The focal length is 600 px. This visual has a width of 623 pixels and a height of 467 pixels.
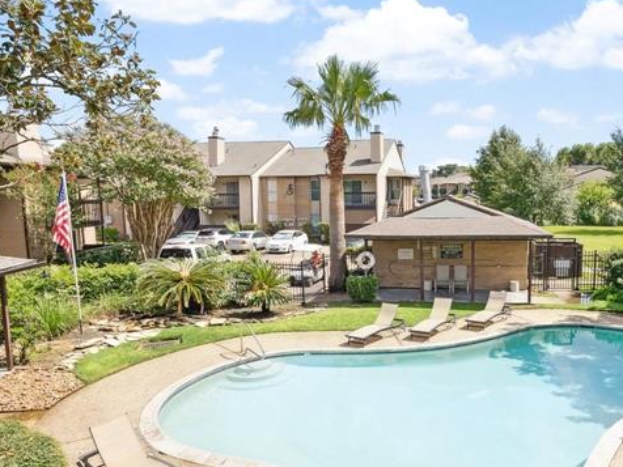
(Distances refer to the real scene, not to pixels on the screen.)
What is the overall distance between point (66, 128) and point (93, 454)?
18.6ft

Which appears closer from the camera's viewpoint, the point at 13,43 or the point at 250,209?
the point at 13,43

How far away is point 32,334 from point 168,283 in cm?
528

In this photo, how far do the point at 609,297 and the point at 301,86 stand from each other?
1483 centimetres

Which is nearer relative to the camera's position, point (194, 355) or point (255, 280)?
point (194, 355)

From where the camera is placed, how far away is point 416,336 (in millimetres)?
18919

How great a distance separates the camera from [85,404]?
14.1m

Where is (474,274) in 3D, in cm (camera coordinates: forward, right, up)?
(2497, 706, -177)

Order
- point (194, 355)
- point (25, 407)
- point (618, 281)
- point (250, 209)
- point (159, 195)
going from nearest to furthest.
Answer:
point (25, 407) → point (194, 355) → point (618, 281) → point (159, 195) → point (250, 209)

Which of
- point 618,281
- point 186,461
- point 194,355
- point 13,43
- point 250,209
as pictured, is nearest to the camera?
point 13,43

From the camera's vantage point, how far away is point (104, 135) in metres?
9.73

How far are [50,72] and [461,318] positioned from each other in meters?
16.0

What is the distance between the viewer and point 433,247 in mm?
25449

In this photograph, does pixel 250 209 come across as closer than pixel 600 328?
No

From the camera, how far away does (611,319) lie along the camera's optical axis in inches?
767

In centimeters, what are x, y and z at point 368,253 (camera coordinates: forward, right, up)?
(2982, 298, -103)

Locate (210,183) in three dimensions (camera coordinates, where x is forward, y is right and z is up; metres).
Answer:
(39.56, -6.32, 3.13)

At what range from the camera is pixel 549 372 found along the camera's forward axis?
16.3m

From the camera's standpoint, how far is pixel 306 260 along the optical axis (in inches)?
1397

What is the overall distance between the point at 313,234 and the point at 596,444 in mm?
40334

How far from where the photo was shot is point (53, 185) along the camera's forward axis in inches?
1299

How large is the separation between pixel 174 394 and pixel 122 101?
26.5ft

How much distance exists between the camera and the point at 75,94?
8919 mm
